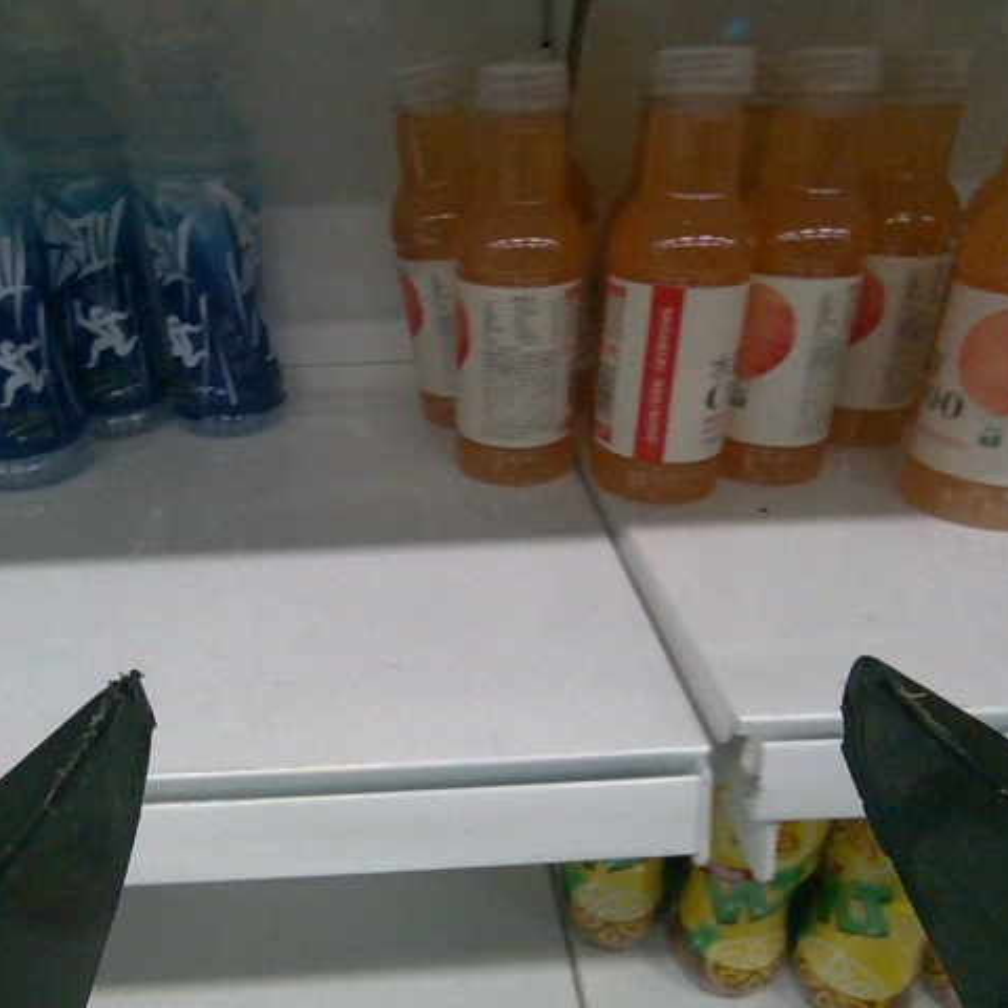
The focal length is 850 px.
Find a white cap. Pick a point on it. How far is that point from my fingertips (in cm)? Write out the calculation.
Where the fingertips would meet: at (490, 716), depth ≈ 10.0 cm
White cap: at (694, 68), depth ≈ 33.7 cm
Forward = object depth − fingertip depth = 33.7 − 10.0 = 23.7 cm
Right of the fingertips ≈ 10.3 cm
Down from the fingertips ≈ -20.7 cm
Distance = √(forward² + right² + down²) = √(23.7² + 10.3² + (-20.7)²) = 33.1 cm
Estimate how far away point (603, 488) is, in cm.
42.5
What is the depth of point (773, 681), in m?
0.29
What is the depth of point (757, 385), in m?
0.41
